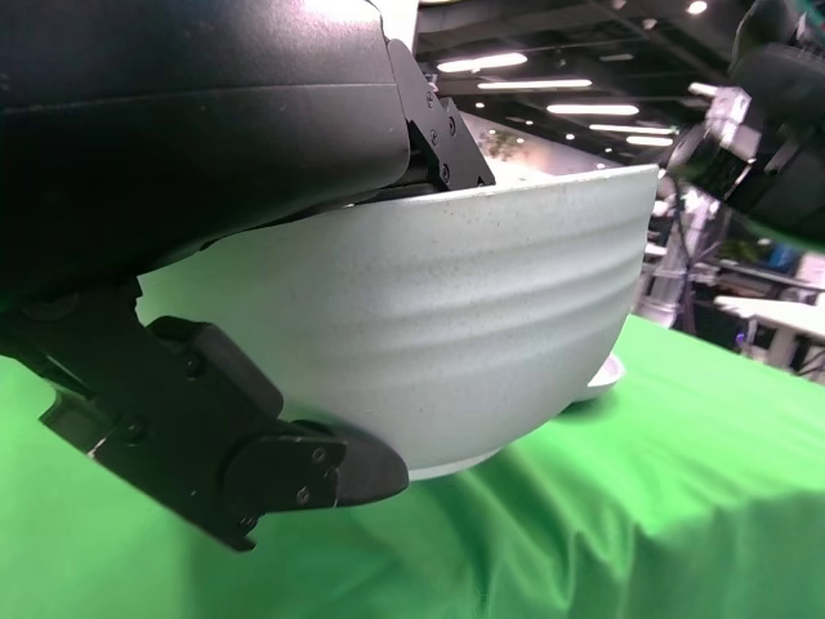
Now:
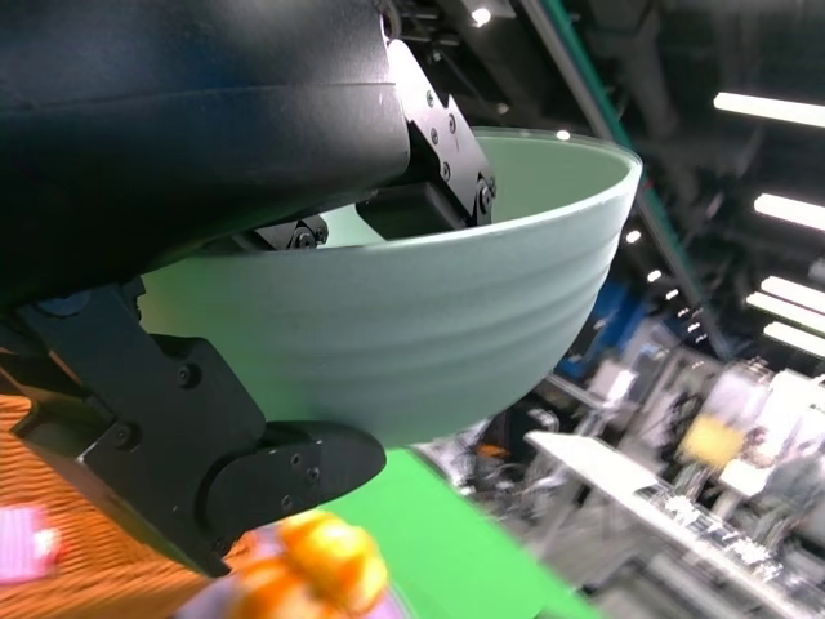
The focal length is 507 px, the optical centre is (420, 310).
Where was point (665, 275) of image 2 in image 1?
out of view
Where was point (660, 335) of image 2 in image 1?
out of view
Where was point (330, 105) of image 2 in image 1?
moved
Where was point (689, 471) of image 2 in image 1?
out of view
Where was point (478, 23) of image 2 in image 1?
out of view
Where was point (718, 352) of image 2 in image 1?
out of view
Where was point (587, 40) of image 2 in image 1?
out of view
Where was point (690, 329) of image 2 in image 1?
out of view
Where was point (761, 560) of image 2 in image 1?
out of view
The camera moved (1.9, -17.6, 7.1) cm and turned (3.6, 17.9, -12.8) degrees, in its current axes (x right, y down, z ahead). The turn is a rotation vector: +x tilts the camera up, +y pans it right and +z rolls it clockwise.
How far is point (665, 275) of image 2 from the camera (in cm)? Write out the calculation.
Match in image 1: out of view, so can't triangulate
Depth by eye ≈ 579.5 cm
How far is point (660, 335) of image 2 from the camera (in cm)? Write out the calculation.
Match in image 1: out of view, so can't triangulate
Depth by eye ≈ 591.8 cm
